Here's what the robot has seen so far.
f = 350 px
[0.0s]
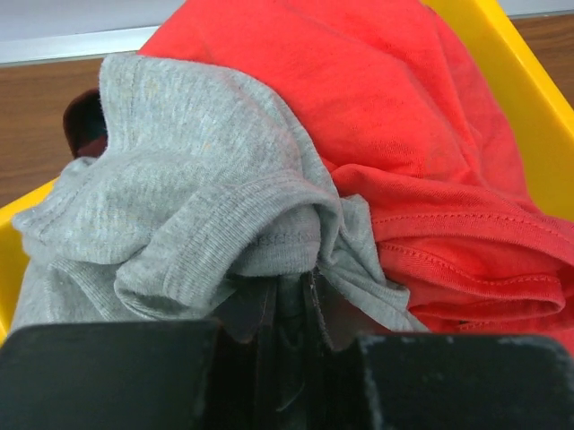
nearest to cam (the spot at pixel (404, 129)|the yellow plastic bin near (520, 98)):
The spot at pixel (404, 129).
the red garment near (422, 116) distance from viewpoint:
13.7 cm.
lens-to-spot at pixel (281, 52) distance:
14.2 cm.
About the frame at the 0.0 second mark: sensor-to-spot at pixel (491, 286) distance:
13.4 cm.
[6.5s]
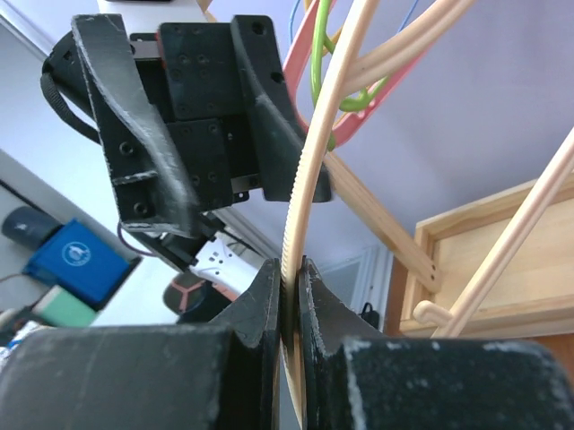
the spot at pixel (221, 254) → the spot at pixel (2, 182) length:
216.9 cm.
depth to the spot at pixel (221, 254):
55.6 cm.
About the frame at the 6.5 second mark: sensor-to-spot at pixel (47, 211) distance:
209.6 cm.
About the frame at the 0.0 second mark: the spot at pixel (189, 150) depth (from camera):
11.3 cm.
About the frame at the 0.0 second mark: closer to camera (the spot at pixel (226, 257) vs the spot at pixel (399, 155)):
The spot at pixel (226, 257).
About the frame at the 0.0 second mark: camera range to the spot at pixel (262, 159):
10.7 cm.
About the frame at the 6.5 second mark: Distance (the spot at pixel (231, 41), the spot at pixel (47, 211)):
239.2 cm.
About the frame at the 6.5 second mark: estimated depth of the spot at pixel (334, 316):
8.2 cm.
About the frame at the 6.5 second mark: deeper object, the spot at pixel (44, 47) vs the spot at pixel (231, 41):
The spot at pixel (44, 47).
